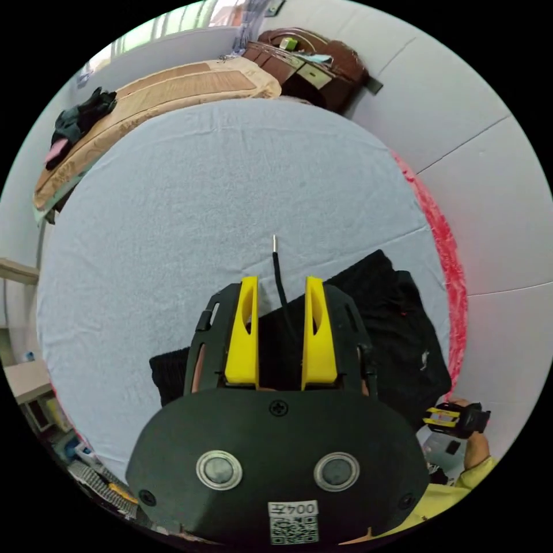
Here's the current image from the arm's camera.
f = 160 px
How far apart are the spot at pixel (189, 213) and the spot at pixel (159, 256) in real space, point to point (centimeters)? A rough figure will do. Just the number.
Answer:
6
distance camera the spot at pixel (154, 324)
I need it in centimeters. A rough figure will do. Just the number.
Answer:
15
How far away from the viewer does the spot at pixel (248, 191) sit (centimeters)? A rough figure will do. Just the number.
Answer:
20
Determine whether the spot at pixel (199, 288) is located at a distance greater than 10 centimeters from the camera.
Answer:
Yes
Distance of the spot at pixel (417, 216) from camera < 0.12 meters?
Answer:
No
